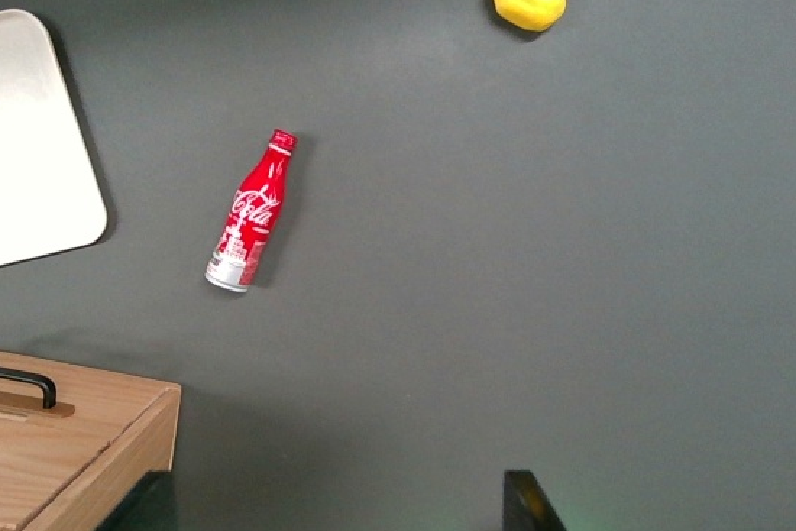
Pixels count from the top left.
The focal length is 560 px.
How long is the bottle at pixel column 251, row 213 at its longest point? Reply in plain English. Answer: Measured along its longest side, the bottle at pixel column 251, row 213 is about 187 millimetres.
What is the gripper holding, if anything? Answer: Nothing that can be seen.
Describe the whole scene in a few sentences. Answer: A red Coca-Cola bottle lies on a plain dark grey surface, with a pale, round-cornered flat object to its left. A wooden box or drawer unit with a black handle sits in the lower left corner, and part of a yellow object shows at the top edge. Dark gripper fingers poke in at the bottom of the view.
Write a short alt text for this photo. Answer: A robot gripper's view of a grey surface with a few scattered objects and a wooden piece with a handle.
